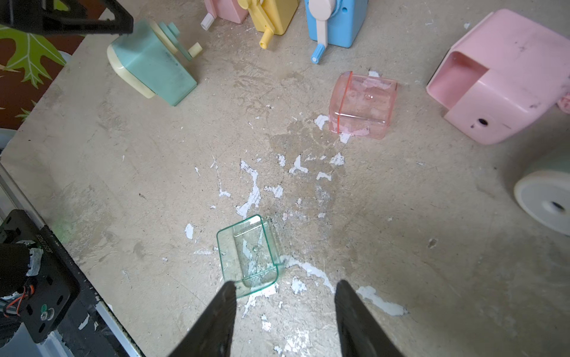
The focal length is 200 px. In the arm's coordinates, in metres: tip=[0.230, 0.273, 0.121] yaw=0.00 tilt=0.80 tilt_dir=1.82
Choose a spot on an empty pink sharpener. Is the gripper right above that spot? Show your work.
Empty pink sharpener: pixel (506, 77)
Going straight down, the gripper lands at: (312, 268)
Error right in the image ≈ 0.153 m
Error up in the image ≈ 0.131 m
Image right, in the arm's axes = (cos(yaw), sin(yaw)) = (cos(0.00), sin(0.00)) = (1.000, 0.000)
Image up, in the arm's axes = (-sin(yaw), cos(yaw)) = (0.000, 1.000)
Move = error right · image right + error up · image up = 0.153 · (1.000, 0.000) + 0.131 · (0.000, 1.000) = (0.153, 0.131) m
New position = tip + move = (0.230, 0.273) + (0.153, 0.131) = (0.383, 0.404) m
Distance to move = √(0.153² + 0.131²) = 0.201 m
Lined up (within 0.02 m)? 0.201 ≥ 0.02, so no
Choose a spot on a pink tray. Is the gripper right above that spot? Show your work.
Pink tray: pixel (362, 105)
Going straight down, the gripper lands at: (312, 268)
Error right in the image ≈ 0.058 m
Error up in the image ≈ 0.144 m
Image right, in the arm's axes = (cos(yaw), sin(yaw)) = (cos(0.00), sin(0.00)) = (1.000, 0.000)
Image up, in the arm's axes = (-sin(yaw), cos(yaw)) = (0.000, 1.000)
Move = error right · image right + error up · image up = 0.058 · (1.000, 0.000) + 0.144 · (0.000, 1.000) = (0.058, 0.144) m
New position = tip + move = (0.230, 0.273) + (0.058, 0.144) = (0.288, 0.417) m
Distance to move = √(0.058² + 0.144²) = 0.155 m
Lined up (within 0.02 m)? 0.155 ≥ 0.02, so no
